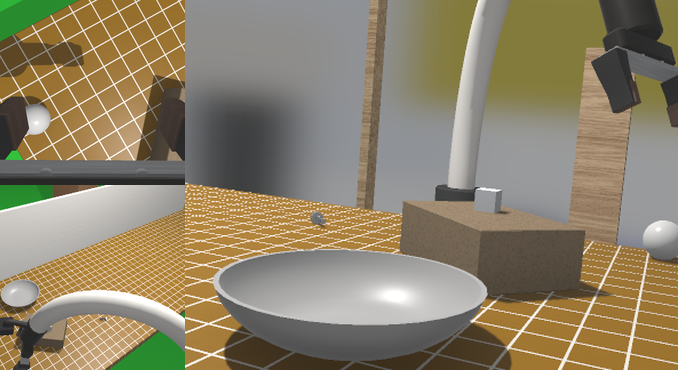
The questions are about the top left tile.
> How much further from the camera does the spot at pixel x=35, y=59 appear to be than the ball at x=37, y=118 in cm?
around 4.1 centimetres
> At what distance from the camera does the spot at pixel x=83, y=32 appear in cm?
around 26.8 centimetres
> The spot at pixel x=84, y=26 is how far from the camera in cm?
around 26.8 centimetres
